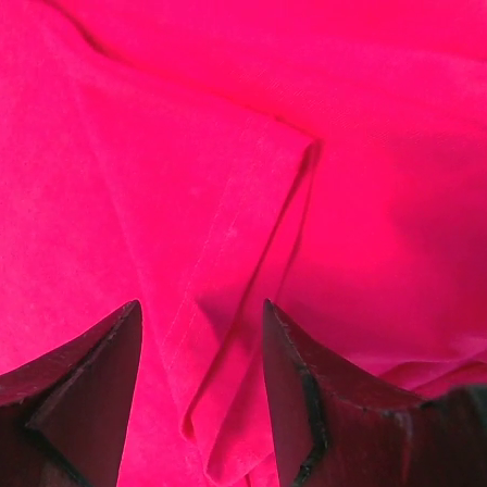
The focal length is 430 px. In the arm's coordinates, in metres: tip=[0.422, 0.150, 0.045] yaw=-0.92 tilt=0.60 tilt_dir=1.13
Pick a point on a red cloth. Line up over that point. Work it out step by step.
Red cloth: at (340, 160)
Spot straight below the gripper: (220, 284)
Error right in the image ≈ 0.042 m
Error up in the image ≈ 0.051 m
Image right, in the arm's axes = (cos(yaw), sin(yaw)) = (cos(-0.92), sin(-0.92)) = (0.606, -0.796)
Image up, in the arm's axes = (-sin(yaw), cos(yaw)) = (0.796, 0.606)
Move = error right × image right + error up × image up = 0.042 × (0.606, -0.796) + 0.051 × (0.796, 0.606) = (0.066, -0.003) m
Target = tip + move = (0.422, 0.150) + (0.066, -0.003) = (0.488, 0.147) m
Length of the move = √(0.066² + (-0.003)²) = 0.066 m
Already lined up (within 0.02 m)? 0.066 ≥ 0.02, so no
